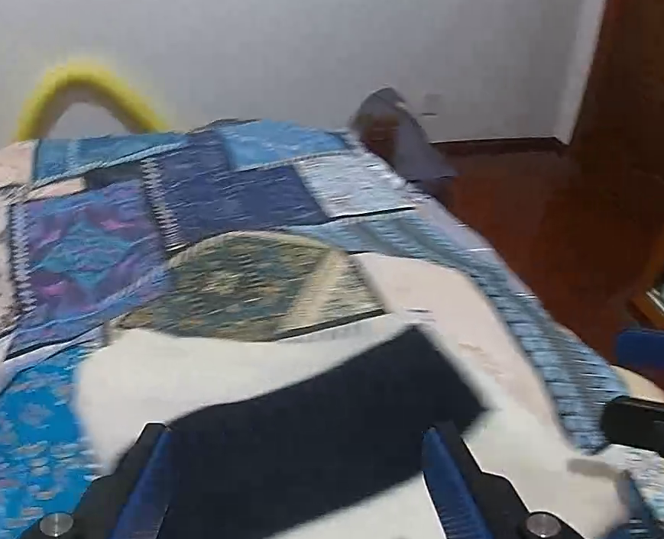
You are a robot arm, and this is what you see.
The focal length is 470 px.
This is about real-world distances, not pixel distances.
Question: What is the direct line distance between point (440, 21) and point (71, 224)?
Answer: 1.5 m

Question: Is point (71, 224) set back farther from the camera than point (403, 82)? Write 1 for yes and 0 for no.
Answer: 0

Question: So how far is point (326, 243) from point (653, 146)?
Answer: 1.9 m

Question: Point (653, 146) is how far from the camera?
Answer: 1.6 m

